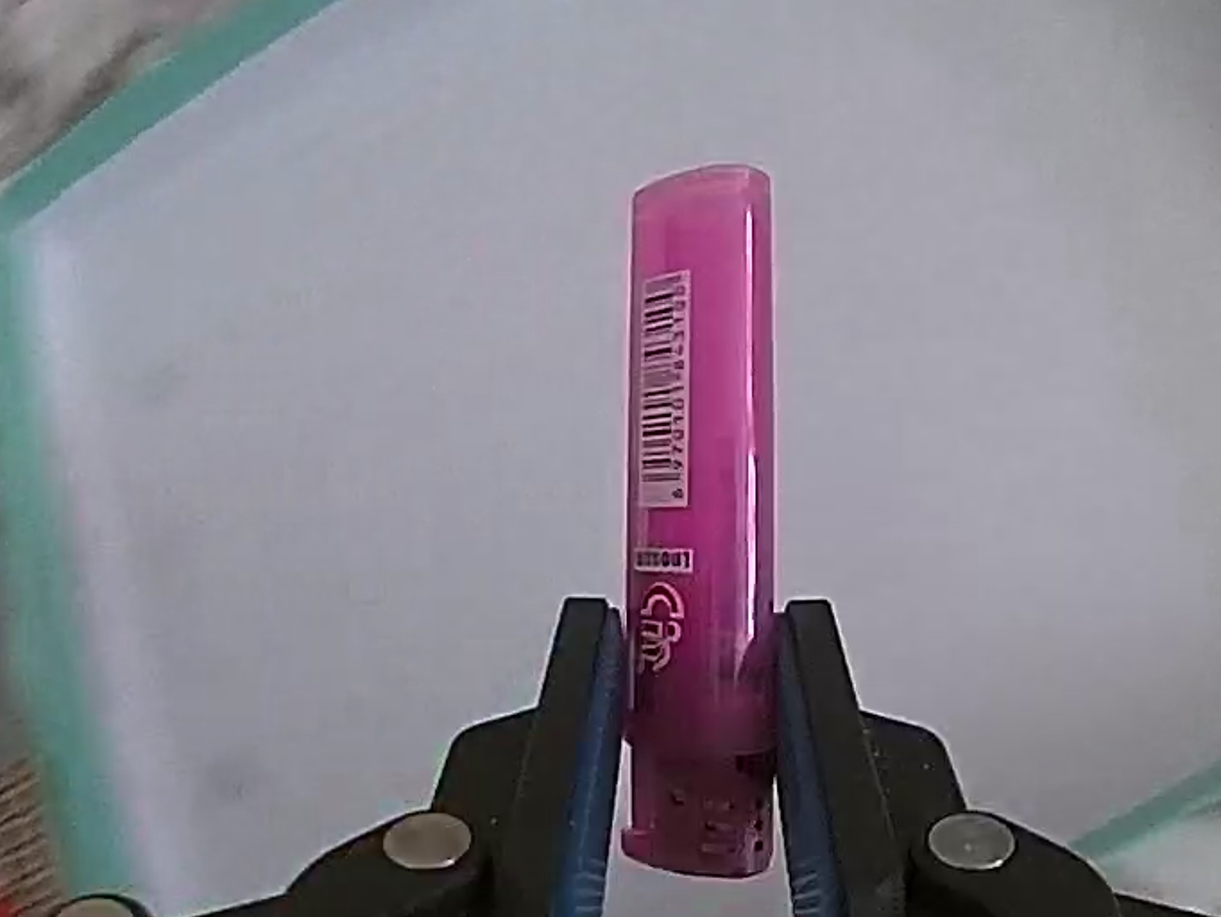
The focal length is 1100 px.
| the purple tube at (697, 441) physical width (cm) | 1.6 |
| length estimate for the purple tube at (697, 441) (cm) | 8.1 |
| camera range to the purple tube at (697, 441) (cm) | 11.9 |
